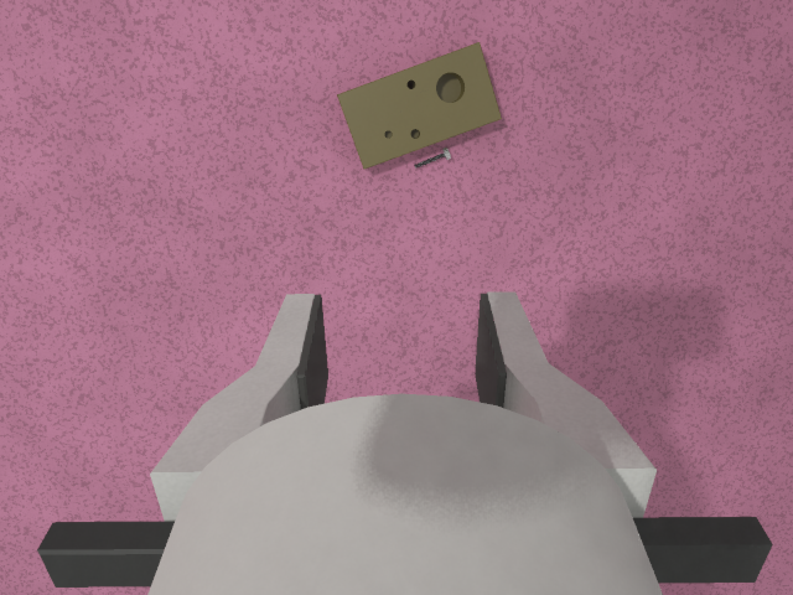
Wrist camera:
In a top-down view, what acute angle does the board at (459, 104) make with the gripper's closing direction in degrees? 19°
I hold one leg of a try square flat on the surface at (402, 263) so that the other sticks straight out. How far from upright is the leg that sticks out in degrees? 0°
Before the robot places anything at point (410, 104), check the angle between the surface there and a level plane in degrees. 0°
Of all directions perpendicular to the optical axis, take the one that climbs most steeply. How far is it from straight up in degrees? 73°
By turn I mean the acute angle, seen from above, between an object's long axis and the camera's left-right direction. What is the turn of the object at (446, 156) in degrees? 22°
